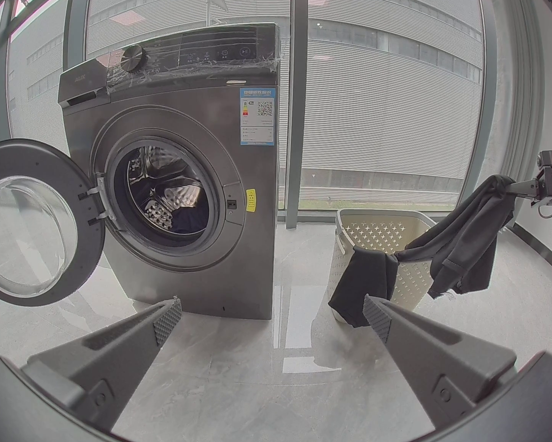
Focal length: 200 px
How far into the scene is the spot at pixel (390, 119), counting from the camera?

103.1cm

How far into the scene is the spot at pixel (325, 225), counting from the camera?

127.4cm

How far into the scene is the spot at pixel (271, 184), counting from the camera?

40.9cm

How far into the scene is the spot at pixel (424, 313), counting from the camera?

67.3cm

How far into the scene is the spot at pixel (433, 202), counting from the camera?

134.6cm

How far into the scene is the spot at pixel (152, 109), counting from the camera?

32.8cm

